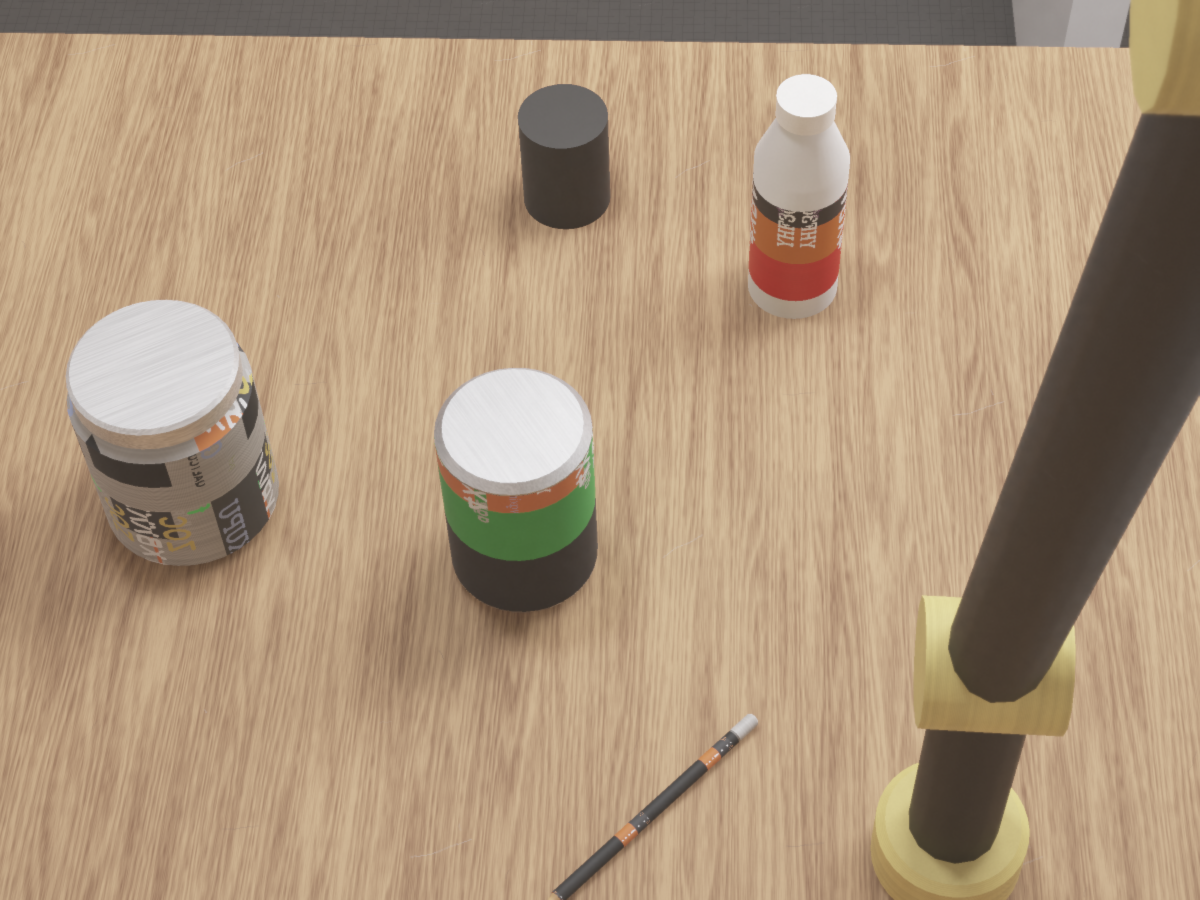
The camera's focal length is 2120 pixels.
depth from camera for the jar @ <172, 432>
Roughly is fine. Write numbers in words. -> thirty-nine inches
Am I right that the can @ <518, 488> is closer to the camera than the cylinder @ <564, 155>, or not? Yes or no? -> yes
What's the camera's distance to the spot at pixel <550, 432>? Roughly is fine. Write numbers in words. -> thirty-nine inches
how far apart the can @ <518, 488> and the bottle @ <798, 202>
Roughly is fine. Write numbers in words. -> nine inches
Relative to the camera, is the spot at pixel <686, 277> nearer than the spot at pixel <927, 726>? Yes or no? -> no
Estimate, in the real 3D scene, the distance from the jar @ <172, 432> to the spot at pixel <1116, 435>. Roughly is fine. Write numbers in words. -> twenty-one inches
